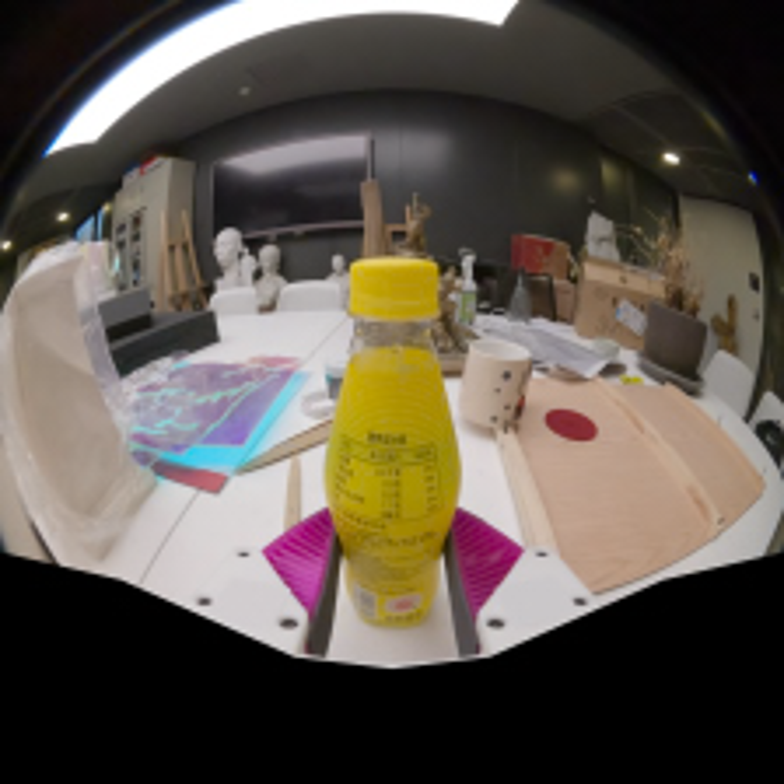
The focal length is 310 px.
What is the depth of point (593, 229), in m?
1.80
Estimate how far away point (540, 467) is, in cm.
32.9
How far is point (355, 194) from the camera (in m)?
2.09
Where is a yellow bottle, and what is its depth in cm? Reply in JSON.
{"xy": [393, 460], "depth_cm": 10.1}
